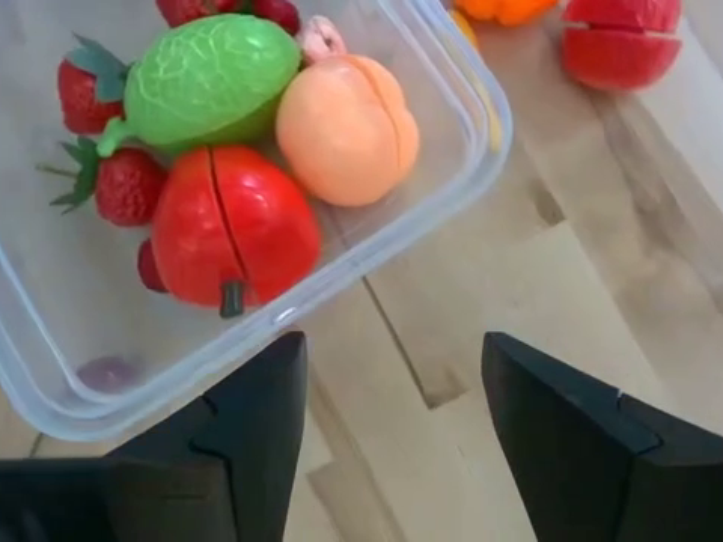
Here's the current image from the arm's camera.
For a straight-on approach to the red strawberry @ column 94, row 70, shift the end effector 115 millimeters to the left and 62 millimeters up.
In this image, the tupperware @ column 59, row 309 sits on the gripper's left.
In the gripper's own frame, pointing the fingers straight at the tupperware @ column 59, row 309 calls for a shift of 144 millimeters to the left and 36 millimeters down.
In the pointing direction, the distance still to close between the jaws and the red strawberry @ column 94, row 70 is 108 millimeters.
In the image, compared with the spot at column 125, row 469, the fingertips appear higher.
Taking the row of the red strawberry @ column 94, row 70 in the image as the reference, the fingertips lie below it.
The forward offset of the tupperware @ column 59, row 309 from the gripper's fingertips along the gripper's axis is 98 millimeters.
